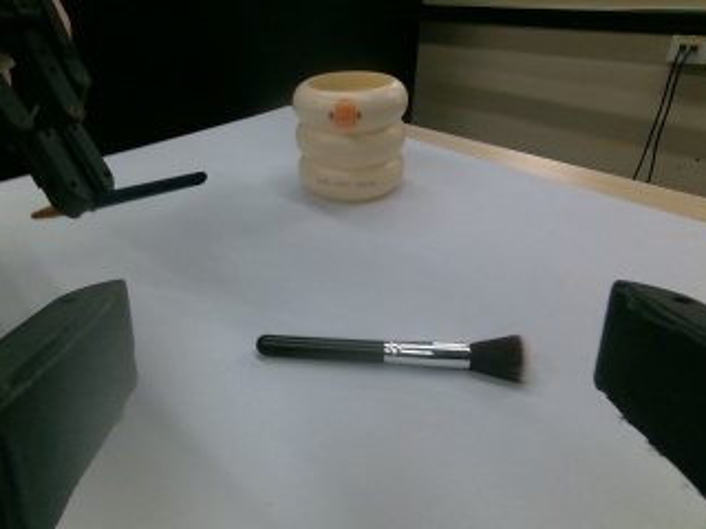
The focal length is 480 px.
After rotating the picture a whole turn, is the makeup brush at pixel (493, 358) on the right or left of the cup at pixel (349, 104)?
right
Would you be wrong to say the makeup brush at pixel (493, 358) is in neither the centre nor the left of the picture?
no
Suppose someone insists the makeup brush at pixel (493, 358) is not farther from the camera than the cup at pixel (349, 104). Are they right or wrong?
right
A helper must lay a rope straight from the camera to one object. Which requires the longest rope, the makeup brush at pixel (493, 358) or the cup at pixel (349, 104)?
the cup
